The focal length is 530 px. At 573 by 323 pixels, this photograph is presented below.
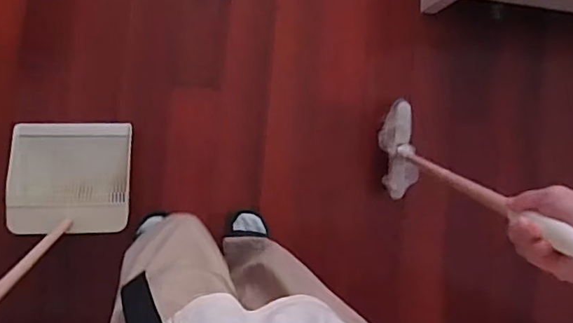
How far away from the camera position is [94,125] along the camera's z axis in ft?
3.807

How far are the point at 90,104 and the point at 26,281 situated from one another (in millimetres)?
446

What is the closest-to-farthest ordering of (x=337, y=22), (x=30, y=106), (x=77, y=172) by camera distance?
(x=77, y=172) → (x=30, y=106) → (x=337, y=22)

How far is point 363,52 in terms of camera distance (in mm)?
1382

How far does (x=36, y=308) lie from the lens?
125.5 centimetres

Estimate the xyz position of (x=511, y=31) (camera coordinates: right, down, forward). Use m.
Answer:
(0.608, -0.356, 1.471)

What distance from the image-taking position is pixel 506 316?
4.786 ft

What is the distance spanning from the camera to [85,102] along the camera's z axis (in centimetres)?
126.5

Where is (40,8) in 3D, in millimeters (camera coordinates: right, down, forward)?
(-601, -372, 1243)

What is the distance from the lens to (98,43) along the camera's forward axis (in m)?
1.273

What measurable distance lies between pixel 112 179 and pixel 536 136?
113.1 cm

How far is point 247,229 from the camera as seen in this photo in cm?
126.7

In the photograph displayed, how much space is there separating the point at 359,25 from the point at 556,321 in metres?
0.913

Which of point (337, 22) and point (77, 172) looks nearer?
point (77, 172)

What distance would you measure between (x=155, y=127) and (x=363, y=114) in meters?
0.531

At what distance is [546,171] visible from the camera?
1.508 metres

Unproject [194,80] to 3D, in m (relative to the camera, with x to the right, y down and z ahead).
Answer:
(-0.230, -0.201, 1.304)

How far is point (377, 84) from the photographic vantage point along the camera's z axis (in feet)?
4.547

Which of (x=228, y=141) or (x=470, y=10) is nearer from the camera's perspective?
(x=228, y=141)

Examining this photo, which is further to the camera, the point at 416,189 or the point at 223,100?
the point at 416,189

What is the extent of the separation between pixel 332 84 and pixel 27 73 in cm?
75.7

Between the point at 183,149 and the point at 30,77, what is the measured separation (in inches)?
16.54

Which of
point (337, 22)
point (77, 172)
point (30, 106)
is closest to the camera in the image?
point (77, 172)
